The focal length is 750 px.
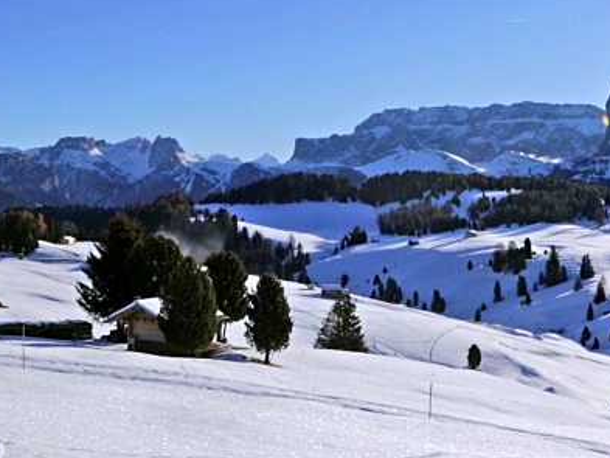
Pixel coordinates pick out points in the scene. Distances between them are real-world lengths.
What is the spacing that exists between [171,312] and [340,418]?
1957cm

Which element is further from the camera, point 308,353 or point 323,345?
point 323,345

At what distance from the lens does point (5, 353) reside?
30.3m

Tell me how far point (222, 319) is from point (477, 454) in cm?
3296

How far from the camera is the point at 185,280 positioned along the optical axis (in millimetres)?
41404

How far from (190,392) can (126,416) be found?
6006mm

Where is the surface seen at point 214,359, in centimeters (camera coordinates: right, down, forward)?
(-504, 731, 4230)

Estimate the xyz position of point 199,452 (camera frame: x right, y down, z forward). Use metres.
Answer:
(-2.26, 4.79, 16.20)

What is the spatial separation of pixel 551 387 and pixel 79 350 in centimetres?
4675

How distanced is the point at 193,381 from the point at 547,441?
1268 cm

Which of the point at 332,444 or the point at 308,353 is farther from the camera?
the point at 308,353

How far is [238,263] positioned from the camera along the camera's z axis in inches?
2191

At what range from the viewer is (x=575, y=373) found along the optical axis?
256 ft

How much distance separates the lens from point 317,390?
31402mm

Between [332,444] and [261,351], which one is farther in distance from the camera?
[261,351]

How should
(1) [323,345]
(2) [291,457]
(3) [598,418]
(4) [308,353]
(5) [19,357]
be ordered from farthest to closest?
(1) [323,345], (4) [308,353], (3) [598,418], (5) [19,357], (2) [291,457]

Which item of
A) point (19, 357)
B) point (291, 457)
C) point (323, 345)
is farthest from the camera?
point (323, 345)

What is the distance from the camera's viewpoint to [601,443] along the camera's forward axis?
27542mm

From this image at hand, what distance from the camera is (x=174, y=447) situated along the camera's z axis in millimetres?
16322

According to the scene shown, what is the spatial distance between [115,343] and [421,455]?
31027 millimetres

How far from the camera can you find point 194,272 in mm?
42242

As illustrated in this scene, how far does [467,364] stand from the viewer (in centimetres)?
7332

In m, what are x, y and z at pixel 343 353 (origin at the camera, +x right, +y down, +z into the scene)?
(2.83, 9.09, 55.21)
